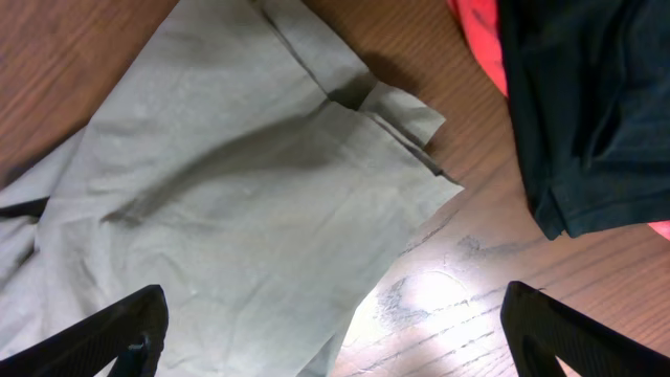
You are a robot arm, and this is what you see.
how far is the navy garment seen at (587,46) away from the gripper tips
Give it in m. Leave out the unit. 0.200
